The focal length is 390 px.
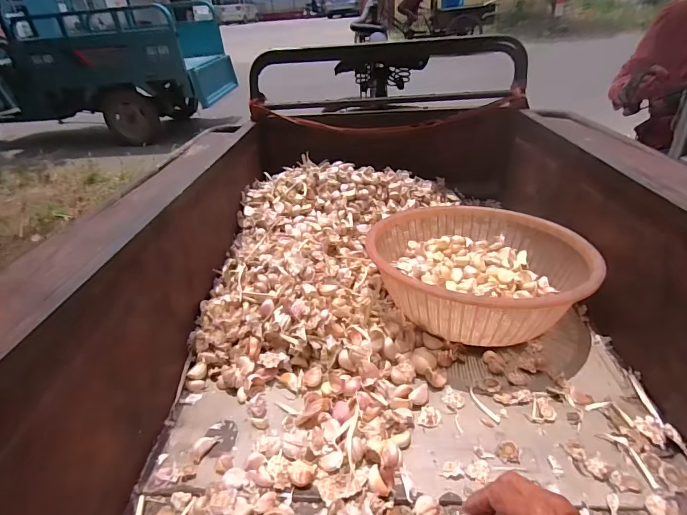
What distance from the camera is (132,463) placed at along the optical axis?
1.460 feet

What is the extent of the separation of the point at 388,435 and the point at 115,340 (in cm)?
32.7

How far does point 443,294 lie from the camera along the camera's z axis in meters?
0.52

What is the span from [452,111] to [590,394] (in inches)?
27.17

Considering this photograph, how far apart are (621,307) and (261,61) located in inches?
35.15

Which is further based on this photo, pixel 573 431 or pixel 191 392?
pixel 191 392

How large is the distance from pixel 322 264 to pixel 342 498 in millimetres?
382

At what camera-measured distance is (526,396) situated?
0.52m

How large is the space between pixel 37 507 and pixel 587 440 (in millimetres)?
558

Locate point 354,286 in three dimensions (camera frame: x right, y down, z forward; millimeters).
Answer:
(19, 53, 724)

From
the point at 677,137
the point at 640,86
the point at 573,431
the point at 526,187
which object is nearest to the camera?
the point at 573,431

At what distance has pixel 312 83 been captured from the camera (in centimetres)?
101.2

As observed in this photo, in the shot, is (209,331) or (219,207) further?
(219,207)

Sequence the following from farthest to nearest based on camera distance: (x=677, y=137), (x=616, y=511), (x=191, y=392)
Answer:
(x=677, y=137), (x=191, y=392), (x=616, y=511)

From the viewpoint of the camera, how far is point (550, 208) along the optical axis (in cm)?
76.1

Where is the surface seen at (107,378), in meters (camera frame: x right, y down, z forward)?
(-0.239, 0.123, 0.396)

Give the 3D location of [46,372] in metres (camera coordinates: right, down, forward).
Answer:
(-0.242, 0.094, 0.319)

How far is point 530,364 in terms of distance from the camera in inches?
22.04

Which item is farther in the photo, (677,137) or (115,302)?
(677,137)

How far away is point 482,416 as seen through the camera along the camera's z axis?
501 millimetres

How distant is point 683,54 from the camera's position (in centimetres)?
117.9

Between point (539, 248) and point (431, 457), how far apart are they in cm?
43.2

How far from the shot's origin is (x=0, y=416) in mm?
278
